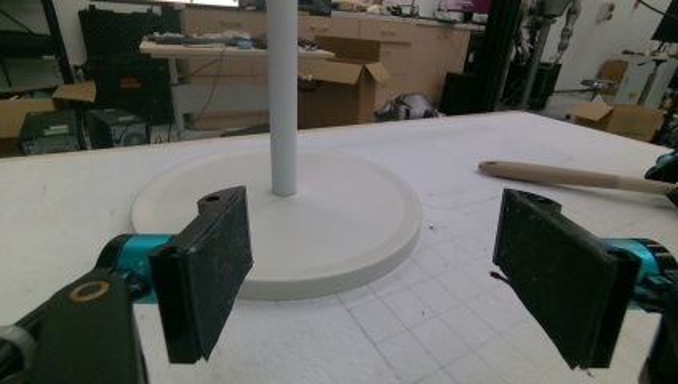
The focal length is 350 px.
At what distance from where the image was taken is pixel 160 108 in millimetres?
2465

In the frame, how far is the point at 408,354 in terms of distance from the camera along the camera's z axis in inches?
6.23

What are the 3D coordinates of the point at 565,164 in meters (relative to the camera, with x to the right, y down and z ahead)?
(0.270, -0.033, 0.413)

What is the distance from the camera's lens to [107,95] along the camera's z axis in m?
2.39

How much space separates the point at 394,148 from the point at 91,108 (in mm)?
2315

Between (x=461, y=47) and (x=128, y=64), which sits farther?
(x=461, y=47)

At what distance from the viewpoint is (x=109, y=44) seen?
96.06 inches

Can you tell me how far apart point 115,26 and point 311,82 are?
4.623 ft

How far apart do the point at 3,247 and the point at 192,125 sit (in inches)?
102.00

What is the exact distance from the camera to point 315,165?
0.32m

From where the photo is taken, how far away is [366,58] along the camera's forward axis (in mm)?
2520

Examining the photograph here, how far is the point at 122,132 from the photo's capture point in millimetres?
1473

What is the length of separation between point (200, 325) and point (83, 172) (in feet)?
1.03

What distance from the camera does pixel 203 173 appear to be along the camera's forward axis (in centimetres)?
29.5

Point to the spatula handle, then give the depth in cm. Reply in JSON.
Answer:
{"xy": [560, 173], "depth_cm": 33.7}

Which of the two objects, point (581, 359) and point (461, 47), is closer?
point (581, 359)

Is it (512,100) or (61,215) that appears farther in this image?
(512,100)

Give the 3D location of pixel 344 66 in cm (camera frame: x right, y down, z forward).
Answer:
(3.4, -81.3, 224.7)
